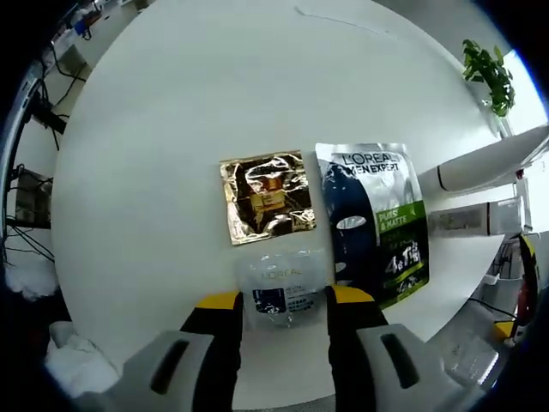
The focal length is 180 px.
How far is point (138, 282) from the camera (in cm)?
11.3
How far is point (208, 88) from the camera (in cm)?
14.2
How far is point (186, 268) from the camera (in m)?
0.121
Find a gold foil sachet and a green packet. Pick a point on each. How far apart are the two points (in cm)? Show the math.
Gold foil sachet: at (266, 186), depth ≈ 13.4 cm
Green packet: at (371, 186), depth ≈ 13.9 cm
Gap across the image ≈ 8.8 cm
Depth gap = 13.9 − 13.4 = 0.5 cm
Total distance = √(gap across the image² + depth gap²) = √(8.8² + 0.5²) = 8.8 cm
